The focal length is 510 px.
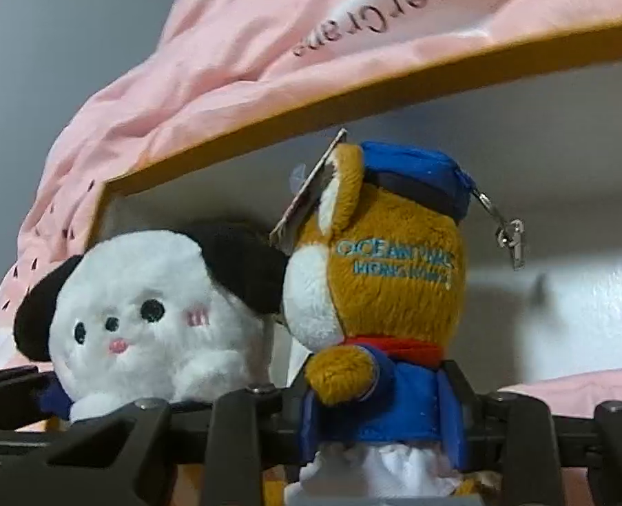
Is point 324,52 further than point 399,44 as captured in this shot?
Yes

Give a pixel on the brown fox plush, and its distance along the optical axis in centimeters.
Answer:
(372, 280), 13.0 centimeters

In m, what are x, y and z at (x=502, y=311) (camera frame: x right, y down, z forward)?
(0.086, 0.027, 0.222)

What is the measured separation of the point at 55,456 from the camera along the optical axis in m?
0.069

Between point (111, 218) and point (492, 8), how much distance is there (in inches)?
10.83

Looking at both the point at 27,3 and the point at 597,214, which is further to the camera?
the point at 27,3

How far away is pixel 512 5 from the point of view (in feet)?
0.963

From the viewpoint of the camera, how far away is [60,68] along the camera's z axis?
53.94 inches

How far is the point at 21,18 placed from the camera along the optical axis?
1250mm

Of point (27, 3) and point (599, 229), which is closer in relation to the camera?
point (599, 229)

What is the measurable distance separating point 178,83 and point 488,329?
0.350 m

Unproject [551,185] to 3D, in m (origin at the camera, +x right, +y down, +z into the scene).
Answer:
(0.102, -0.029, 0.202)

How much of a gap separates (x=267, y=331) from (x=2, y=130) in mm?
1397

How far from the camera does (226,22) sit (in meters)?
0.441

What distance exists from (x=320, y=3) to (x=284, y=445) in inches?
14.91

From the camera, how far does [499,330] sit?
220 millimetres

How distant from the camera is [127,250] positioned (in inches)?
6.79

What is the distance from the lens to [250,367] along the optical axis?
0.166 metres
